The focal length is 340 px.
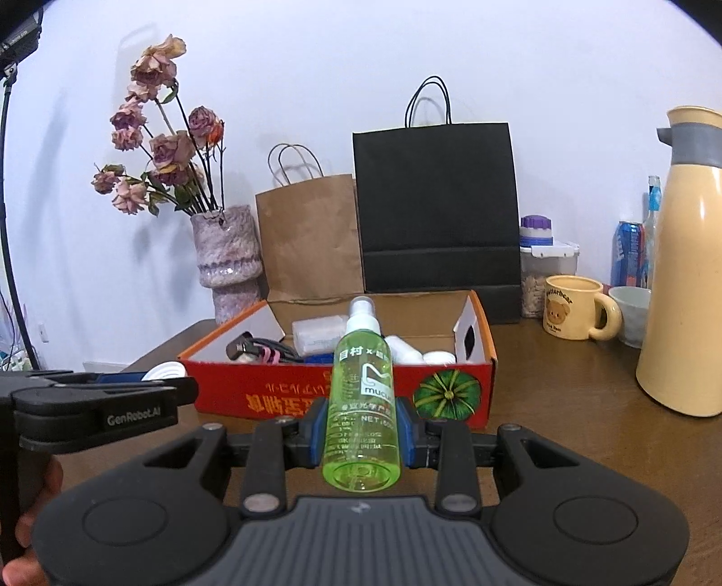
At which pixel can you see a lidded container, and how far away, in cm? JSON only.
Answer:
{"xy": [546, 270], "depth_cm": 49.5}

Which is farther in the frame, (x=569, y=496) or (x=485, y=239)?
(x=485, y=239)

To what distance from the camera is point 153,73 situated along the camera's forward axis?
0.309 meters

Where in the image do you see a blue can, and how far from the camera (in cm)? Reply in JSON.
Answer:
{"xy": [627, 252], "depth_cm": 49.5}

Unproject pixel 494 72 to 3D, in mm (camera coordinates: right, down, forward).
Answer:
(256, -491, 475)

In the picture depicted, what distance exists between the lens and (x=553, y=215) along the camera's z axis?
55.8 centimetres

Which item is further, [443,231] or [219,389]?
[443,231]

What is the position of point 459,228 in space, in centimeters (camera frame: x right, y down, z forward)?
(15.4, -15.4, 50.0)

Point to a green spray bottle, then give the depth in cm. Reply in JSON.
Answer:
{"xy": [361, 405], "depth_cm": 12.8}

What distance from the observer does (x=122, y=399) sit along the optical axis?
0.111 metres

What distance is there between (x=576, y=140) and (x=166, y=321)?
1101 millimetres

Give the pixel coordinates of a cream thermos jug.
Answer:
[686, 288]

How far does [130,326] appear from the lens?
2.894ft

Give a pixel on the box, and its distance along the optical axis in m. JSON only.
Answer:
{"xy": [289, 396], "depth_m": 0.319}

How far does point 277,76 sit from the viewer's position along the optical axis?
0.553 metres

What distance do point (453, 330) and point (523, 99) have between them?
1.569 feet

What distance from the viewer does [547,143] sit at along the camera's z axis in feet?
1.663

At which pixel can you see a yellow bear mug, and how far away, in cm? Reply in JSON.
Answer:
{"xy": [573, 306], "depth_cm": 41.7}

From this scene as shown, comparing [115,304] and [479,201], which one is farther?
[115,304]

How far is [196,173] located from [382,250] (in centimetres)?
39.7

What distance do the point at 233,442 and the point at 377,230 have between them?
1.589 ft

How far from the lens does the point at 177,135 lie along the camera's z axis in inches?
17.62

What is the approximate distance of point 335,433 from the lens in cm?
12.0
